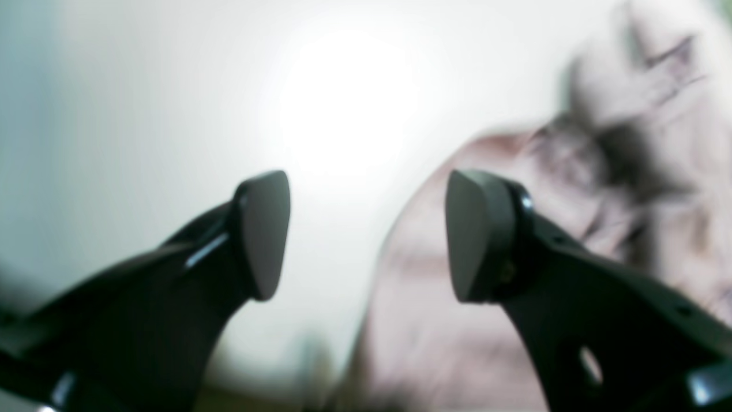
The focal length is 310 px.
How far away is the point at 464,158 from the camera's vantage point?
9.48 inches

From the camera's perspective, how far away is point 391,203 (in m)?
0.216

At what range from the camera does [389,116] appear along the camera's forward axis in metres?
0.227

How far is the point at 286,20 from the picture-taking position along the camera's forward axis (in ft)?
0.703

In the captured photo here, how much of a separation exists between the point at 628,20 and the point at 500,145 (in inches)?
10.10

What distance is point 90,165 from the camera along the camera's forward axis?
0.167m

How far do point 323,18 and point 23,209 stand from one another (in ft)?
0.675

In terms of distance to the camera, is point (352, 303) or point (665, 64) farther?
point (665, 64)

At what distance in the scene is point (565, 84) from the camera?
29.0 centimetres

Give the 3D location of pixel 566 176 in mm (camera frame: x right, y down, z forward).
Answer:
(169, -25, 261)

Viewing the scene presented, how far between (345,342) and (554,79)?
290 mm

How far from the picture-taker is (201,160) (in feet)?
0.603

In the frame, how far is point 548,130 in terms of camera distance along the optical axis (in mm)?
268

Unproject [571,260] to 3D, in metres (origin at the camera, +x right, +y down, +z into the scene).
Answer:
(0.044, 0.012, 0.065)

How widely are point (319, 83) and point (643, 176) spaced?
0.288 metres

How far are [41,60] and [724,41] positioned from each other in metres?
0.723

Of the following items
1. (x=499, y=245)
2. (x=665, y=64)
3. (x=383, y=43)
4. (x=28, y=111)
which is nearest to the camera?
(x=499, y=245)

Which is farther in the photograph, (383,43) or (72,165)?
(383,43)

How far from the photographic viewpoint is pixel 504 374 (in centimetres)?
22.2

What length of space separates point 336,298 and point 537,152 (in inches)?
7.95

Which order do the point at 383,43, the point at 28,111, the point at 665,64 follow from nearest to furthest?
the point at 28,111 < the point at 383,43 < the point at 665,64

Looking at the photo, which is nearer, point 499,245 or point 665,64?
point 499,245

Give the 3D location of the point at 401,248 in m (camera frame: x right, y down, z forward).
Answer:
(0.024, 0.029, 0.213)
